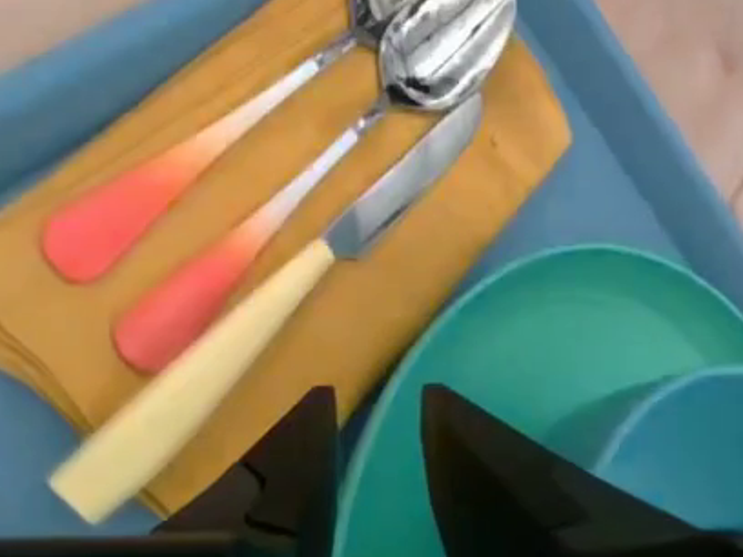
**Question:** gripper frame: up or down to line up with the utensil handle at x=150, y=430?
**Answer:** Down

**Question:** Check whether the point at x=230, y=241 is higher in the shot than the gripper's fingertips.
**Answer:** Yes

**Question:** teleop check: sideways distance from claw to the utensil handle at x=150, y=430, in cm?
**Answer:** Left: 5.6 centimeters

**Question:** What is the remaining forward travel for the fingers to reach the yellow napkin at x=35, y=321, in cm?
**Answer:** 5.1 centimeters

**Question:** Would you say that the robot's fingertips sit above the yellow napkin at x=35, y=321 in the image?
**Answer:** No

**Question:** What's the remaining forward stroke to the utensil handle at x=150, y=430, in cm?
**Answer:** 4.4 centimeters

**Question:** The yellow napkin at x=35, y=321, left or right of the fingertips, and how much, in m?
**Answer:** Left: 0.087 meters

